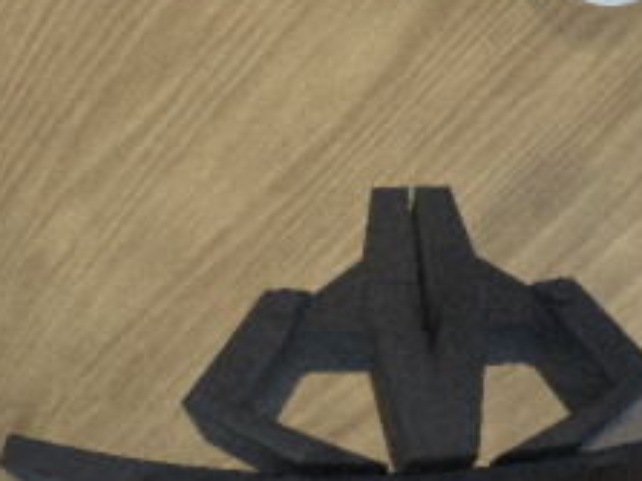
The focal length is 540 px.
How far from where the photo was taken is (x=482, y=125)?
29.3cm

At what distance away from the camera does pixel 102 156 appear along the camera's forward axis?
27.9 centimetres

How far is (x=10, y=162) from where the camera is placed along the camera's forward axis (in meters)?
0.274

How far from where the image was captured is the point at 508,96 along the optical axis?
284 millimetres

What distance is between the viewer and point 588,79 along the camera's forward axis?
0.283 metres

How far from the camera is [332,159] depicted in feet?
0.969

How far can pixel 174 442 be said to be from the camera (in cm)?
44.1
